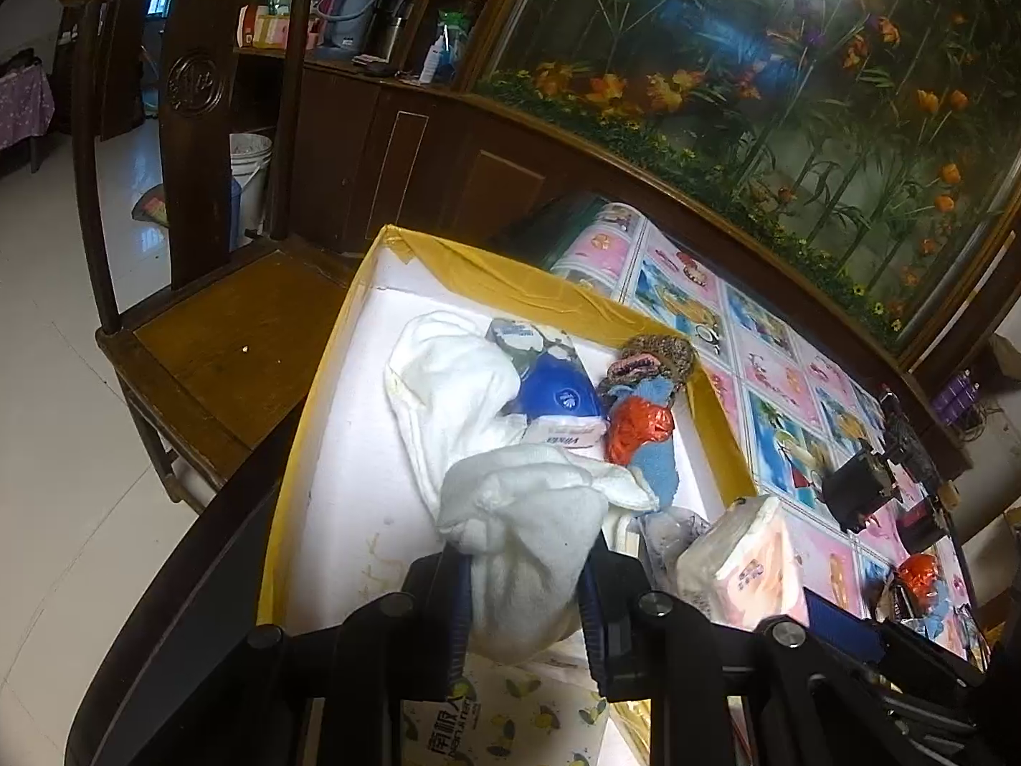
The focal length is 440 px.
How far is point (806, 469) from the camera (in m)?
0.367
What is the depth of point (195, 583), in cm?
12.9
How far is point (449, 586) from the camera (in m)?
0.085
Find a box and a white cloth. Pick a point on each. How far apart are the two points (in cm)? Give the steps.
Box: pixel (350, 523), depth ≈ 16.3 cm
White cloth: pixel (449, 381), depth ≈ 19.1 cm
Offset across the image ≈ 6.9 cm
Depth offset = 19.1 − 16.3 = 2.8 cm
Distance = √(offset across the image² + depth offset²) = √(6.9² + 2.8²) = 7.4 cm
